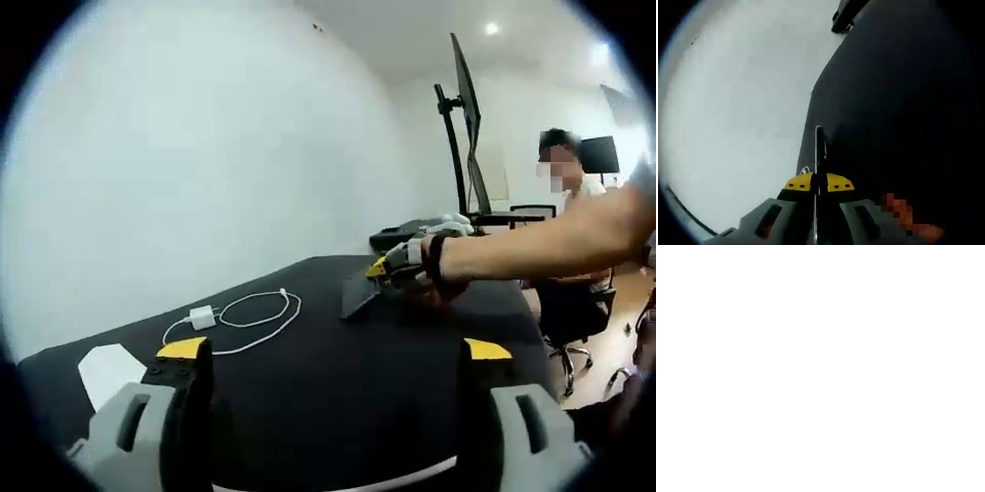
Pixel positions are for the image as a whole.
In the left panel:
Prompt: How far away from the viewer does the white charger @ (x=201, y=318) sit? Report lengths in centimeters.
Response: Maybe 31.2cm.

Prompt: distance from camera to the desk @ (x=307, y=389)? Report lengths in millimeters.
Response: Roughly 175mm from the viewpoint.

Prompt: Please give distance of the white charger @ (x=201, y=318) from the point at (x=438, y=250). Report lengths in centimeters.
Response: Estimated: 39.0cm.

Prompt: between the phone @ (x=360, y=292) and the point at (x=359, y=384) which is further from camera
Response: That's the phone @ (x=360, y=292).

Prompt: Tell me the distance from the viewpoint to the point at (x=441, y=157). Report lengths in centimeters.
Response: Close to 179.4cm.

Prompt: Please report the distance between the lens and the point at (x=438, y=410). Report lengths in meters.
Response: Roughly 0.119m from the viewpoint.

